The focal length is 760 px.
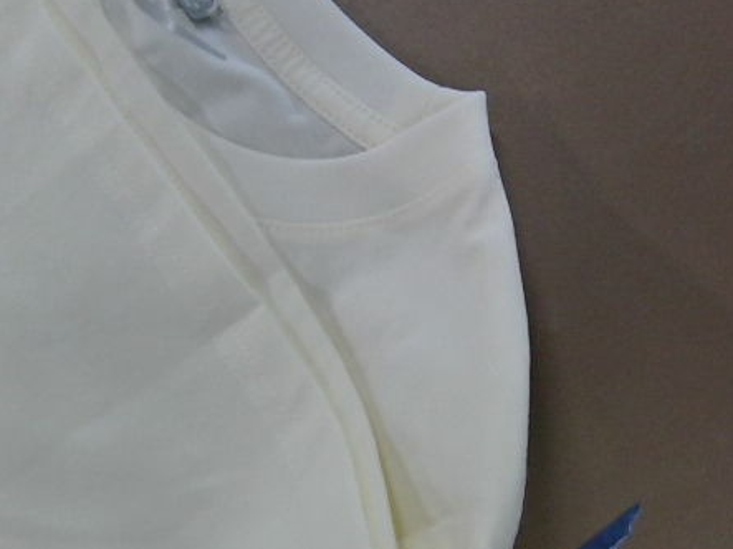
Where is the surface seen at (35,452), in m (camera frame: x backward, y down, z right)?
(-0.241, 0.056, -0.103)

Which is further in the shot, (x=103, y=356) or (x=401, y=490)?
(x=103, y=356)

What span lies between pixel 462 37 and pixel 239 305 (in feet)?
0.355

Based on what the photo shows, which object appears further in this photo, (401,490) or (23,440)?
(23,440)

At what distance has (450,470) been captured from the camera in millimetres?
197

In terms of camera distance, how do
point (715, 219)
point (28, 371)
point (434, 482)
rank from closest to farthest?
point (434, 482)
point (715, 219)
point (28, 371)

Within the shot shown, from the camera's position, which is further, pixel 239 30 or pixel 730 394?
pixel 239 30

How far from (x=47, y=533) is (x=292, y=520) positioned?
3.12 inches

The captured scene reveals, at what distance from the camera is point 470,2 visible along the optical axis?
0.242m

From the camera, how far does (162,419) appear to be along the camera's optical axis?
0.773 ft

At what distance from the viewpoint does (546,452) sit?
8.70 inches

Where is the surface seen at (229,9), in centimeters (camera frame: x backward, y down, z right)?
(-25.0, -8.5, -4.4)

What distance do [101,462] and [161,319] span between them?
47 mm

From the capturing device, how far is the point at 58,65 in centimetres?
25.6

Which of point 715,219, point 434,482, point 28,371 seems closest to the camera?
point 434,482

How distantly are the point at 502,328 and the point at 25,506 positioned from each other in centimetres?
15.7

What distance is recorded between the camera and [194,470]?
23.2 cm

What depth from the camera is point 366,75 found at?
24.0 cm

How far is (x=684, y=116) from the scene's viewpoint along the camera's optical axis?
229 millimetres

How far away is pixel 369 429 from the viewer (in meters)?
0.215

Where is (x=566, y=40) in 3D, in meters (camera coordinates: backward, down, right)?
(-0.236, -0.072, 0.062)

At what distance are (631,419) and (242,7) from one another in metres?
0.175
